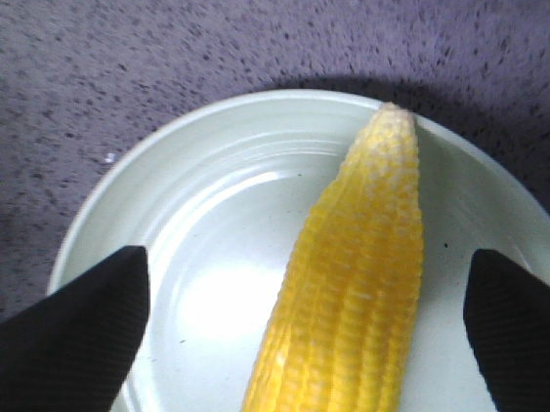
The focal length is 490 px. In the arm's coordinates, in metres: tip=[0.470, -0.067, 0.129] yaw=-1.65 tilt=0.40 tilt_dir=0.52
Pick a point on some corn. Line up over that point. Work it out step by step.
Corn: at (335, 346)
Going straight down, the gripper lands at: (332, 263)
Error right in the image ≈ 0.003 m
Error up in the image ≈ -0.023 m
Image right, in the arm's axes = (cos(yaw), sin(yaw)) = (cos(-1.65), sin(-1.65)) = (-0.079, -0.997)
Image up, in the arm's axes = (-sin(yaw), cos(yaw)) = (0.997, -0.079)
Move = error right * image right + error up * image up = 0.003 * (-0.079, -0.997) + (-0.023) * (0.997, -0.079) = (-0.023, -0.001) m
New position = tip + move = (0.470, -0.067) + (-0.023, -0.001) = (0.447, -0.068) m
Length of the move = sqrt((-0.023)^2 + (-0.001)^2) = 0.023 m
Lined up to begin with (within 0.02 m)? 0.023 >= 0.02, so no
